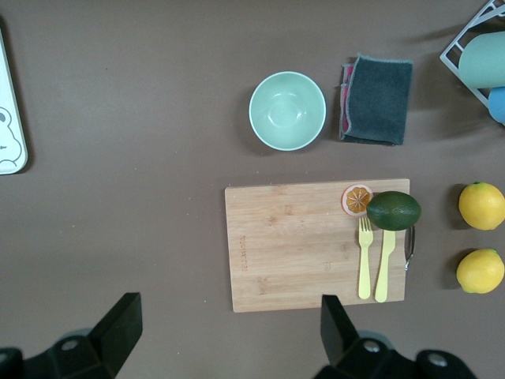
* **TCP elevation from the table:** 388 millimetres
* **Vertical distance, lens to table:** 539 millimetres
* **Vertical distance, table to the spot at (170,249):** 0 millimetres
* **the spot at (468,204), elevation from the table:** 36 millimetres
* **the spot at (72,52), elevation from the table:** 0 millimetres
